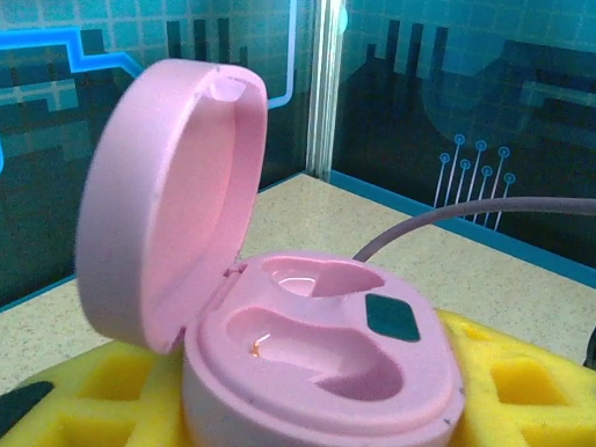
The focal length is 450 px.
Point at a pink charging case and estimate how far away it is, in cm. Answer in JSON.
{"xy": [314, 351], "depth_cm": 6.4}
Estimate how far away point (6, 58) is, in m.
0.46
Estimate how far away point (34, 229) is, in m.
0.53
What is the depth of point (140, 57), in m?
0.57
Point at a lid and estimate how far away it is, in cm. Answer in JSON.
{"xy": [175, 210], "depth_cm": 7.1}
